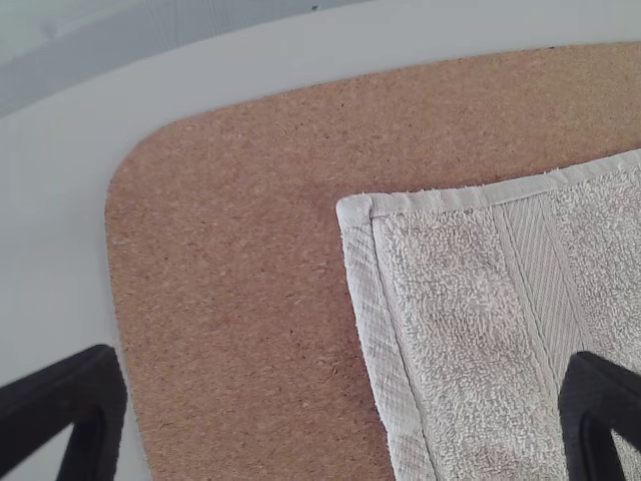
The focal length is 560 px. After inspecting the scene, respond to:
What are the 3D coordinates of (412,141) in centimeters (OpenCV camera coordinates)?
(2.7, -4.5, 22.3)

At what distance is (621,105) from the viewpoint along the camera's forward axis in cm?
23.1

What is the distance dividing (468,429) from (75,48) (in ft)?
0.887

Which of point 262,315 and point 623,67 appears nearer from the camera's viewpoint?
point 262,315

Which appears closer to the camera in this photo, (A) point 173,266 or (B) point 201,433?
(B) point 201,433

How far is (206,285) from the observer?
205 millimetres

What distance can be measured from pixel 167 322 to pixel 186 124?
0.087 metres

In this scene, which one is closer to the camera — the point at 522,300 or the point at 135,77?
the point at 522,300

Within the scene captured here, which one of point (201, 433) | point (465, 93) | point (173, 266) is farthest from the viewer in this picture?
point (465, 93)

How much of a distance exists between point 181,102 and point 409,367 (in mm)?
151

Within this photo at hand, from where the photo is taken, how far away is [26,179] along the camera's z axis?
0.225 meters

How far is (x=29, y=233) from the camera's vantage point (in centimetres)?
21.5

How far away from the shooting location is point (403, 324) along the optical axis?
0.199 meters

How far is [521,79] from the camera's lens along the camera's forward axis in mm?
234

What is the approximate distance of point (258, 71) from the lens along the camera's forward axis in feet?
0.782

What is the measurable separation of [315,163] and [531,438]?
5.40 inches

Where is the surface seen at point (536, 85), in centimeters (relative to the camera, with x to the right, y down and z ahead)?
(8.9, -7.6, 23.3)

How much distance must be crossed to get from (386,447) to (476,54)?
0.583ft

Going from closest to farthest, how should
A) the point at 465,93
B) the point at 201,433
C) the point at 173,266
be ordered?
the point at 201,433 < the point at 173,266 < the point at 465,93

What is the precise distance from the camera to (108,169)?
224 mm

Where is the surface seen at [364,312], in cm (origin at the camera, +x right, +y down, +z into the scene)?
(0.7, 2.2, 20.0)

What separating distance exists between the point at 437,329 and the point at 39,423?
0.155 m

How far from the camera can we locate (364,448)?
7.31 inches
